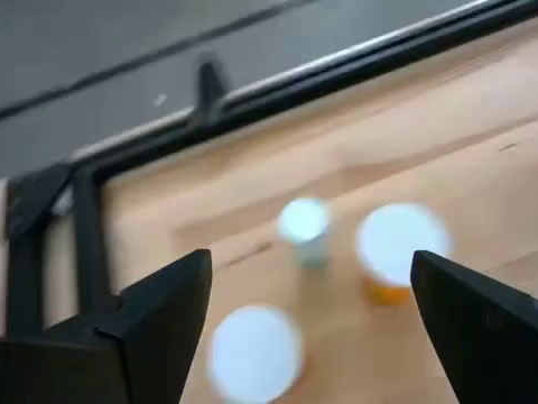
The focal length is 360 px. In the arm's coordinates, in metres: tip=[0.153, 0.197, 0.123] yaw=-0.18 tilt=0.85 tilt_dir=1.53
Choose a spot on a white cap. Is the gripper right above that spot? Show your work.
White cap: pixel (401, 229)
Going straight down, the gripper lands at: (338, 337)
Offset right in the picture ≈ 0.039 m
Offset up in the picture ≈ 0.044 m
Picture right, in the arm's axes = (cos(yaw), sin(yaw)) = (cos(-0.18), sin(-0.18)) = (0.984, -0.179)
Picture up, in the arm's axes = (-sin(yaw), cos(yaw)) = (0.179, 0.984)
Move = offset right * picture right + offset up * picture up = 0.039 * (0.984, -0.179) + 0.044 * (0.179, 0.984) = (0.046, 0.036) m
Target = tip + move = (0.153, 0.197) + (0.046, 0.036) = (0.199, 0.233) m
Distance to move = sqrt(0.046^2 + 0.036^2) = 0.058 m
Lined up (within 0.02 m)? 0.058 >= 0.02, so no
